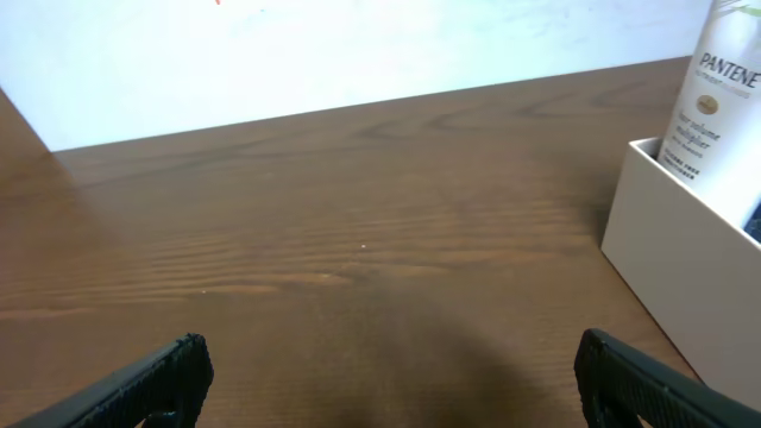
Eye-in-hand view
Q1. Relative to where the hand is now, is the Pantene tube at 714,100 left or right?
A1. Right

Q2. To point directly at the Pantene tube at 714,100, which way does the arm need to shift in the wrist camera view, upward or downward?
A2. Up

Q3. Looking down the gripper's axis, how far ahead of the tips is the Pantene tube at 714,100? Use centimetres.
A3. 11.6 centimetres

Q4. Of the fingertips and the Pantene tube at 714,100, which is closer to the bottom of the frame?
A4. The fingertips

